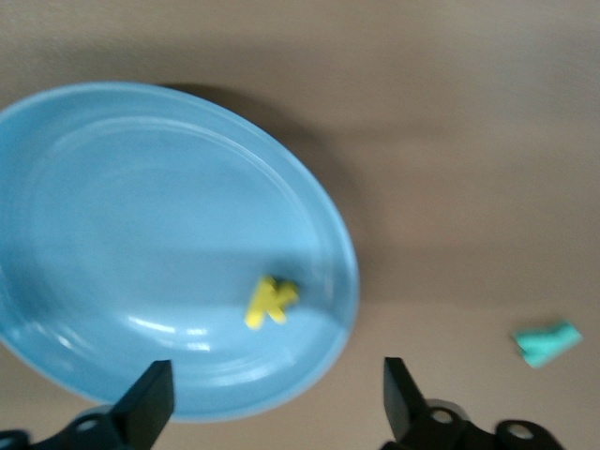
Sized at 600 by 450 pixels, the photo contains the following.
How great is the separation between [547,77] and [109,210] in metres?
0.21

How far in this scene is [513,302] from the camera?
213mm

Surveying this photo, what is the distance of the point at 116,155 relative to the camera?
169 millimetres

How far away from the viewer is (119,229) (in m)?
0.19

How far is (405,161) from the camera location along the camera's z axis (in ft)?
0.57

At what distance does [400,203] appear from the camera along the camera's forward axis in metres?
0.18

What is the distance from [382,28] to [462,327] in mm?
174

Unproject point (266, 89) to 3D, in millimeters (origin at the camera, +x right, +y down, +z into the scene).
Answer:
(-16, -62, 160)

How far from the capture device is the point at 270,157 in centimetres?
16.0

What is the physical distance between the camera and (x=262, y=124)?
6.59 inches

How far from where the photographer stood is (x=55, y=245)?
19.2cm

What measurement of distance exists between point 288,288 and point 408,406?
99mm

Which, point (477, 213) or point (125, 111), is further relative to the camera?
point (477, 213)

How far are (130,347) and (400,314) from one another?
0.17m

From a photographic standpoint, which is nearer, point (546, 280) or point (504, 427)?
point (504, 427)

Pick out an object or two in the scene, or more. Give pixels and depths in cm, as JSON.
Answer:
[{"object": "blue plate", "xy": [84, 234], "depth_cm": 19.0}]

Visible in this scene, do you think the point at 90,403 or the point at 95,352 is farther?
the point at 90,403

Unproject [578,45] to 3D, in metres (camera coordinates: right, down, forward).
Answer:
(0.115, -0.077, 0.151)
